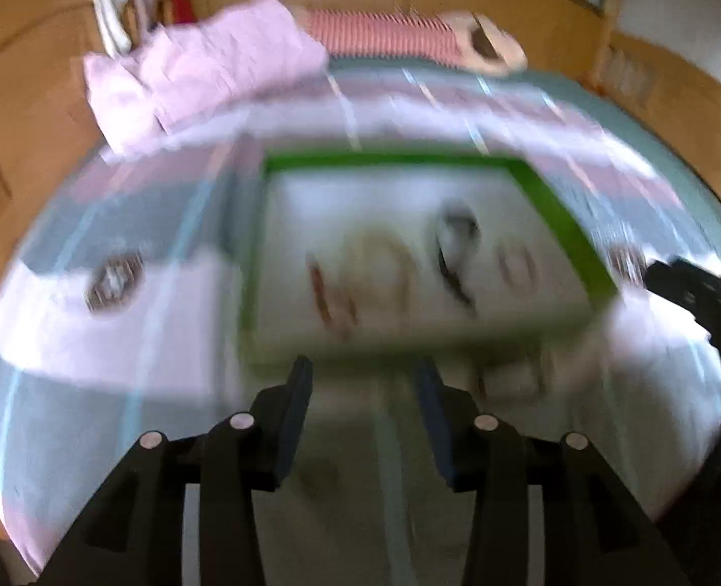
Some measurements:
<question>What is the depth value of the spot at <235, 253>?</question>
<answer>roughly 281 millimeters</answer>
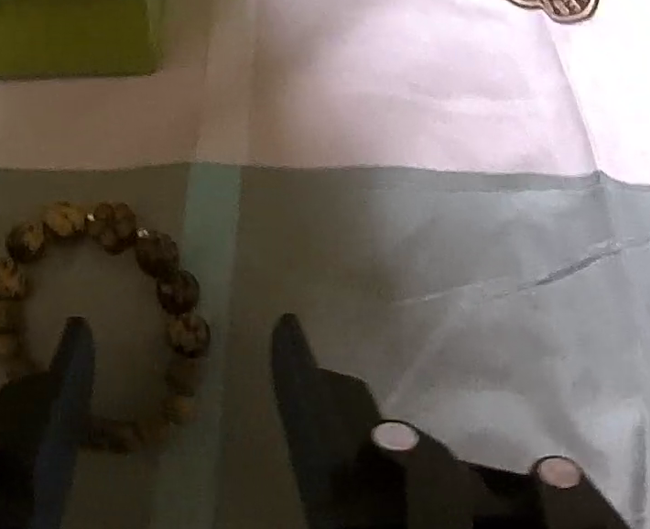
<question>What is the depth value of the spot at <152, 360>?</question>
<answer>roughly 137 millimeters</answer>
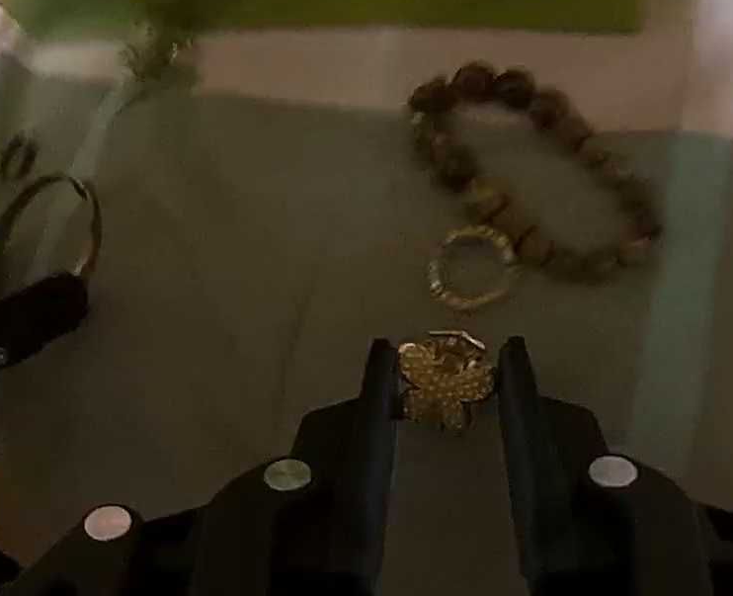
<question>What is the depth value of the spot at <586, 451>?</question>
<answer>roughly 86 millimeters</answer>
